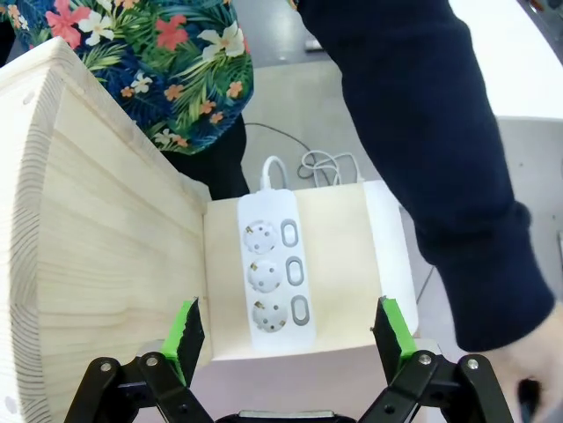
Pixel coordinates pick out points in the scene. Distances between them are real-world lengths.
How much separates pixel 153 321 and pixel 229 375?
216 millimetres

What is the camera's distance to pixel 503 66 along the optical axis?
0.52 meters

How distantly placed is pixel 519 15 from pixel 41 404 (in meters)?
1.12

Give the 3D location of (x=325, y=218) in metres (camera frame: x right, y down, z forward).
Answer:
(0.054, -0.001, 0.391)

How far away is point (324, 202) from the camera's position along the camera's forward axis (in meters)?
0.40

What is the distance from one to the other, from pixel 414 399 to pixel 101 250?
0.579 feet

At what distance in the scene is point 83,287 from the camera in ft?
0.47

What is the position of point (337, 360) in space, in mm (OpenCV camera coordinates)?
(73, 187, 388)

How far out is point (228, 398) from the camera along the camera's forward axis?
0.38 m

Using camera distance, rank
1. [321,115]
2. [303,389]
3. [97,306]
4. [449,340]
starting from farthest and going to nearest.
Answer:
[321,115] > [449,340] > [303,389] > [97,306]

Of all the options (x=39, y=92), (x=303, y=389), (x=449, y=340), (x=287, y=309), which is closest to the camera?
(x=39, y=92)

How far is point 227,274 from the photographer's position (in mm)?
377

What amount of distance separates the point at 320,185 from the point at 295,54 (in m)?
0.85

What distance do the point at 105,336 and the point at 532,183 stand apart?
193.2 centimetres

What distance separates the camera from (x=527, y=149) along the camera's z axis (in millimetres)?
1419

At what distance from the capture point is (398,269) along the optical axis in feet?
1.20

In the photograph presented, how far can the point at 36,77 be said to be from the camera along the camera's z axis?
11.8 cm

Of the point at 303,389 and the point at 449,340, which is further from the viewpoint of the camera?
the point at 449,340

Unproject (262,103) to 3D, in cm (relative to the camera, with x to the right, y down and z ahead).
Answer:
(-10.3, -60.8, 159.9)

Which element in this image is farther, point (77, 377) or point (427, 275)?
point (427, 275)

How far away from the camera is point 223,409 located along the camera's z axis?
37.9 cm

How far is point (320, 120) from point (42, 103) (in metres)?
1.52

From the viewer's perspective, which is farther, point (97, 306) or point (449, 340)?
point (449, 340)
